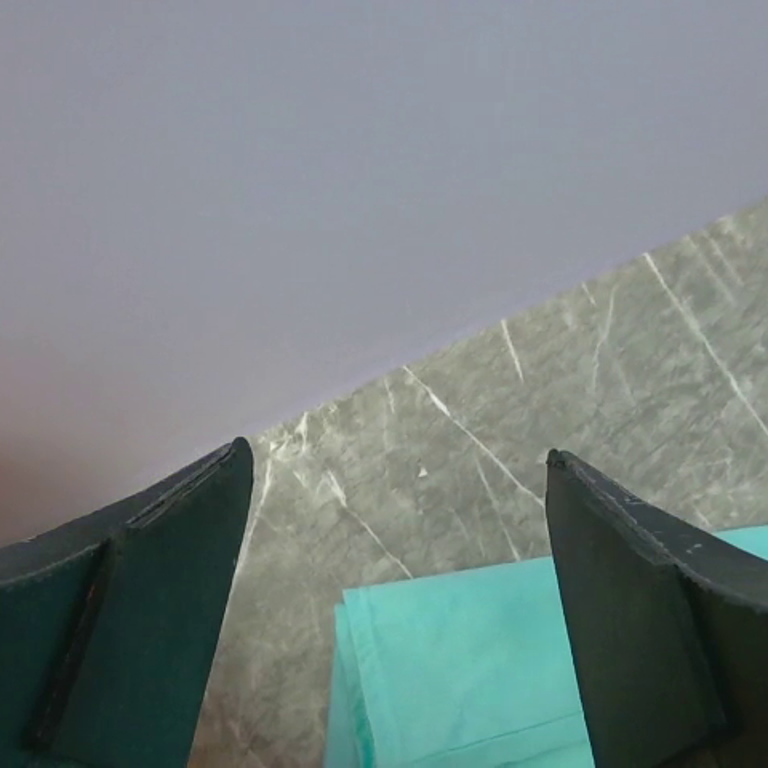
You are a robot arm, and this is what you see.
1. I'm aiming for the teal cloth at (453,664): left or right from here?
That's right.
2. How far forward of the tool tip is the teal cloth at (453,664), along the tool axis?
Approximately 0.8in.
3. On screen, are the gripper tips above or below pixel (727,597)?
In the photo, the gripper tips are above pixel (727,597).
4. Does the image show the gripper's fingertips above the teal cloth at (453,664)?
Yes.
